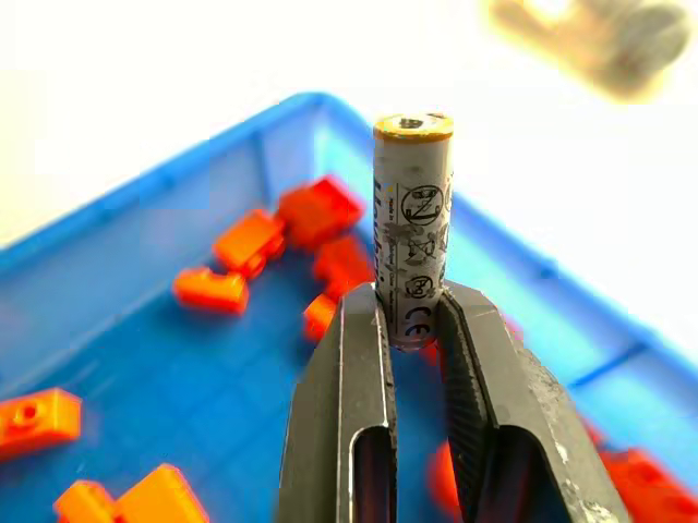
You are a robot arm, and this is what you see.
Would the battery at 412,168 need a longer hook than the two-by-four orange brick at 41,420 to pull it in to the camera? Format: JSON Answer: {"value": "no"}
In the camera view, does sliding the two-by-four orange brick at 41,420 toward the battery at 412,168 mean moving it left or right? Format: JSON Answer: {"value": "right"}
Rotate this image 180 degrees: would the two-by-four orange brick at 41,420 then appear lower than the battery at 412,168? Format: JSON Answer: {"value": "no"}
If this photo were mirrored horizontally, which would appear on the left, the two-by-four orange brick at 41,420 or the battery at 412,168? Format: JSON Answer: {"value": "the battery"}
